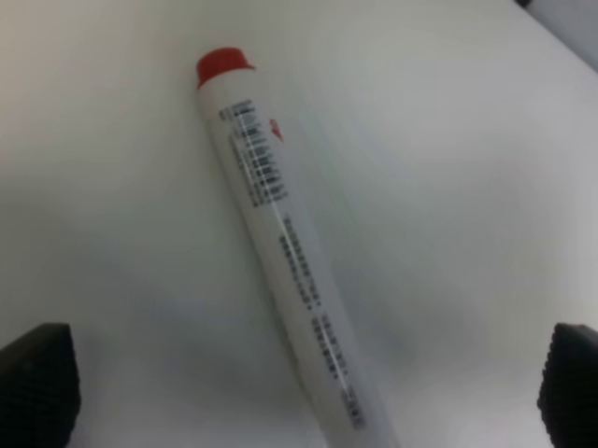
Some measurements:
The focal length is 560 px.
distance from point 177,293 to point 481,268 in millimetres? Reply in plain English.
79mm or so.
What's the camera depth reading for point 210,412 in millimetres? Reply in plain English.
Approximately 137mm.
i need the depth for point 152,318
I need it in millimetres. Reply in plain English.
Looks like 138mm.
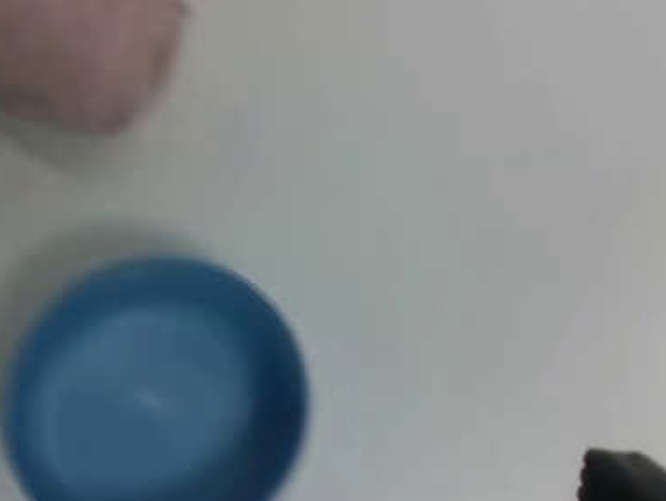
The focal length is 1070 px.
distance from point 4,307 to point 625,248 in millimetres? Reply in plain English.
281mm or so.
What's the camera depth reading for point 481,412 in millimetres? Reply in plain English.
Approximately 473mm.
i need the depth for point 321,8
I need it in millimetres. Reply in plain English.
Looks like 505mm.
